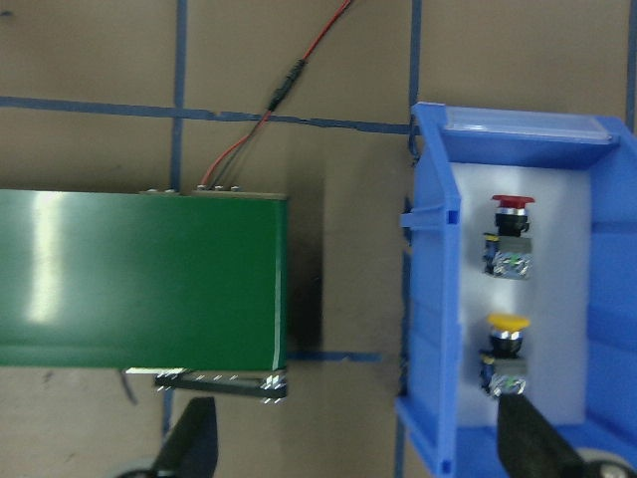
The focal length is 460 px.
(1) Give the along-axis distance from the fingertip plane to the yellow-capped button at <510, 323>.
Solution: 26.2 centimetres
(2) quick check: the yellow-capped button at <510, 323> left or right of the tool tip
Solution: right
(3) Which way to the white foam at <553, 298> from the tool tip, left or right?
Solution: right
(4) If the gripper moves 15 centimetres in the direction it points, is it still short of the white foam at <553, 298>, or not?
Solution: yes
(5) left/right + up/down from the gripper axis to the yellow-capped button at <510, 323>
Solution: right by 16.1 centimetres, down by 4.9 centimetres
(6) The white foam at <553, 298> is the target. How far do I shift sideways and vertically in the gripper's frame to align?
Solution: right by 22.0 centimetres, down by 3.5 centimetres
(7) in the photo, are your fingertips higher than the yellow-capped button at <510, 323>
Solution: no
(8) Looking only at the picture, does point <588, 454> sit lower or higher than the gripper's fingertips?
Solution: lower
